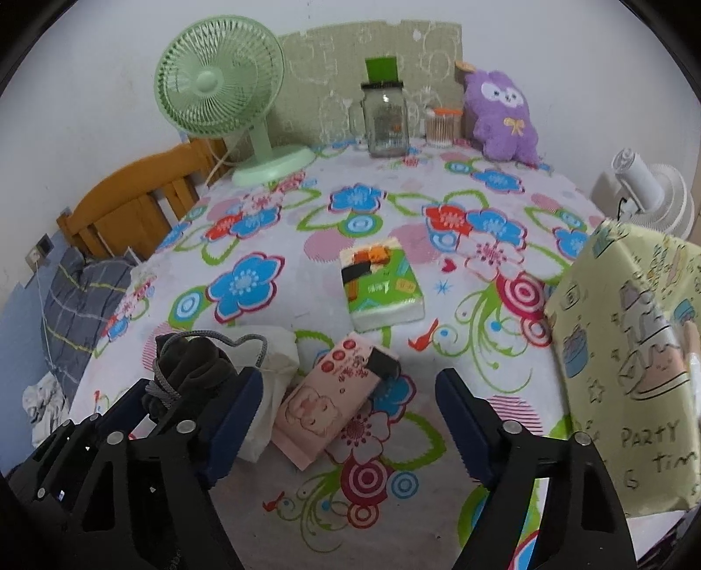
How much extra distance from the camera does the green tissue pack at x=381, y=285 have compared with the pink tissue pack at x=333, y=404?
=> 3.7 cm
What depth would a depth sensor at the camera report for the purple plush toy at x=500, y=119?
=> 34.1 cm
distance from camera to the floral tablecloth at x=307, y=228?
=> 29.9 cm
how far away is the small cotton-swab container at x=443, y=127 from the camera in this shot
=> 41.6 cm
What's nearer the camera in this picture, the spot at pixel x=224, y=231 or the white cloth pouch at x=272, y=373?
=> the white cloth pouch at x=272, y=373
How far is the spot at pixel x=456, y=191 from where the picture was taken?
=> 31.6 cm
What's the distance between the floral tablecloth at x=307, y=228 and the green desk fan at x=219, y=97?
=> 25.1 cm
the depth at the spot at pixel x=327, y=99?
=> 45.6 cm
